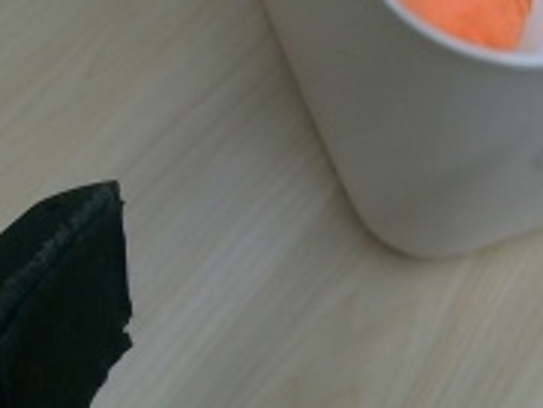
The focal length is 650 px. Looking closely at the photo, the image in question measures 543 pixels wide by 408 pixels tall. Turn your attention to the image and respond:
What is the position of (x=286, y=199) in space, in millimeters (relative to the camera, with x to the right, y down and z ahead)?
(7, -2, 284)

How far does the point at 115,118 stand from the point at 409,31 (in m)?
0.197

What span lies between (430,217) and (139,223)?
128 millimetres

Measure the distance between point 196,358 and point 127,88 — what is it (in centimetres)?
13.2

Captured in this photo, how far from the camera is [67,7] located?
33.2 cm

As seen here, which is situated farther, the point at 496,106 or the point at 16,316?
the point at 496,106

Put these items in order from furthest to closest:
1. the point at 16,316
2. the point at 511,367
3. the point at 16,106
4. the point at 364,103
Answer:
the point at 16,106, the point at 511,367, the point at 364,103, the point at 16,316

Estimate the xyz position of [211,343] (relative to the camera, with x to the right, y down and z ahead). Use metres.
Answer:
(-0.023, 0.055, 0.262)

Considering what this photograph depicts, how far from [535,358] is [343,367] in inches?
2.99

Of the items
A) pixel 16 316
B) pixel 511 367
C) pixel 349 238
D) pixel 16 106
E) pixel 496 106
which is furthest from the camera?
pixel 16 106

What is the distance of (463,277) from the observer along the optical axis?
266mm

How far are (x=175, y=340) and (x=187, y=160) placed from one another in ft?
0.261

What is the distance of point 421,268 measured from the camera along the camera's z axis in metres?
0.269

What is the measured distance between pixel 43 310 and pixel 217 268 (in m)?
0.200

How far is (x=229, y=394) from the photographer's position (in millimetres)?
254

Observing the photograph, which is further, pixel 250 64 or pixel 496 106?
pixel 250 64

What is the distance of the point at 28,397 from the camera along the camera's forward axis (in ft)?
0.237

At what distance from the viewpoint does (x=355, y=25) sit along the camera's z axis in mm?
163

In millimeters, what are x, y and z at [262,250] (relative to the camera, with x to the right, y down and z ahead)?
(-3, 19, 276)

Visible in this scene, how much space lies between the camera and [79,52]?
0.321m

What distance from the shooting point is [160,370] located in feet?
0.851

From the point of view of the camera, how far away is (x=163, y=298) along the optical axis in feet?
0.888

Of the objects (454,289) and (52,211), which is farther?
(454,289)
